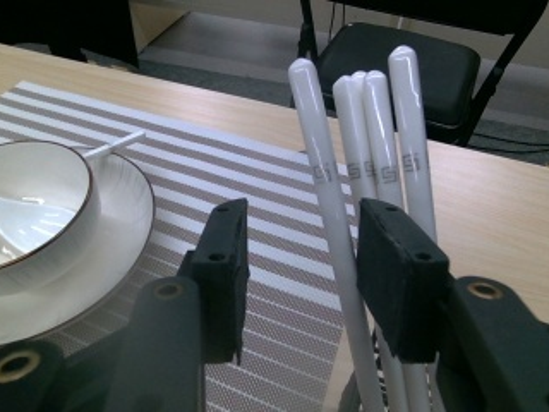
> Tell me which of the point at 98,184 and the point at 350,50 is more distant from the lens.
the point at 350,50
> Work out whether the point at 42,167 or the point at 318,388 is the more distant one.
the point at 42,167
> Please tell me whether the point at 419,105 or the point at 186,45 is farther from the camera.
the point at 186,45
